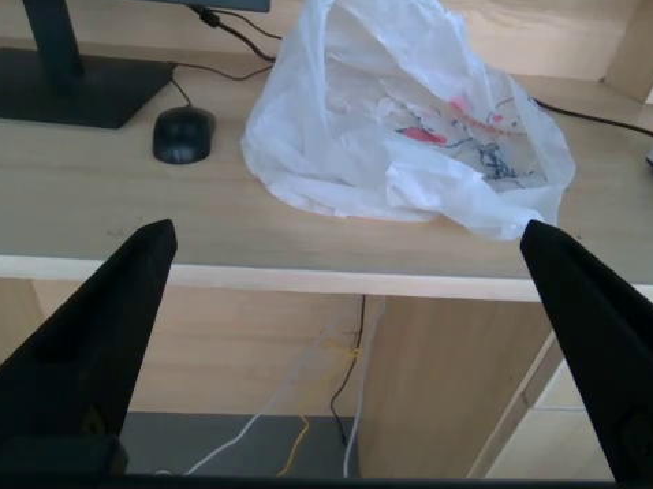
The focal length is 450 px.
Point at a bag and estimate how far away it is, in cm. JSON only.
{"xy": [409, 120], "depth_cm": 49.3}
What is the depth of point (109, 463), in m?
0.06
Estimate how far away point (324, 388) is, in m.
1.09
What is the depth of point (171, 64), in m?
0.56
